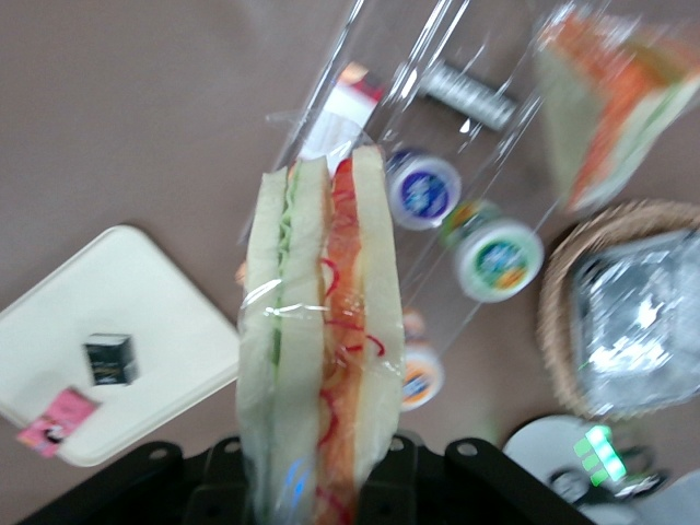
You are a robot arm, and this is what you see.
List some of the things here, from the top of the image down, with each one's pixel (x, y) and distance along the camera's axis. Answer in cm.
clear plastic package: [459, 78]; 33.8 cm
wicker basket: [630, 221]; 48.6 cm
white lidded bottle: [496, 255]; 30.6 cm
clear plastic package: [636, 331]; 52.2 cm
white tray: [186, 350]; 60.1 cm
small black box: [112, 360]; 57.0 cm
pink packet: [69, 409]; 60.2 cm

